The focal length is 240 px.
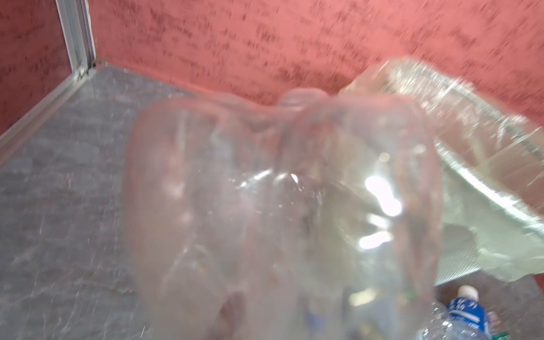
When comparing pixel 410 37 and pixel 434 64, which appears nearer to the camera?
pixel 410 37

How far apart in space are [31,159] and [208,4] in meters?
0.374

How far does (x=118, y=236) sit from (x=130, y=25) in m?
0.406

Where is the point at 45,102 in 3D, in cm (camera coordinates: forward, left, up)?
(48.6, 41.5, 11.8)

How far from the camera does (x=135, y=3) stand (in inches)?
19.26

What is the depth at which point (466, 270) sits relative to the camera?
10.15 inches

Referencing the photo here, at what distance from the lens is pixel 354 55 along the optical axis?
521 millimetres

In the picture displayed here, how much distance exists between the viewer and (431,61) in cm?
51.6

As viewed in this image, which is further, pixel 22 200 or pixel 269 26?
pixel 269 26

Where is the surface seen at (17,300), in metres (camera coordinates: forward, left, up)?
(0.285, 0.268, -0.129)

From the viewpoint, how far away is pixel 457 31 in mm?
468

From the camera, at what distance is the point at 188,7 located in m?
0.486

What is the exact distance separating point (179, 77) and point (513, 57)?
2.535 ft

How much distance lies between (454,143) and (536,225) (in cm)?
24.2

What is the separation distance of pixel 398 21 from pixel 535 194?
1.213 feet

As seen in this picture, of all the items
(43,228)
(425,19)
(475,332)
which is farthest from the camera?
(425,19)

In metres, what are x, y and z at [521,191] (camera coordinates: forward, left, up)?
(0.311, -0.350, -0.029)

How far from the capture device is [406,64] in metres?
0.324

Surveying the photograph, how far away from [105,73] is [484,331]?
0.824 metres

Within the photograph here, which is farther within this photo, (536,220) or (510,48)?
(510,48)

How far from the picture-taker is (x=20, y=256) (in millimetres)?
309

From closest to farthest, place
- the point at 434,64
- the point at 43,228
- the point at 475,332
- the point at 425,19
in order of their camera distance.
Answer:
1. the point at 43,228
2. the point at 475,332
3. the point at 425,19
4. the point at 434,64

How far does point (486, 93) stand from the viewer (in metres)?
0.564
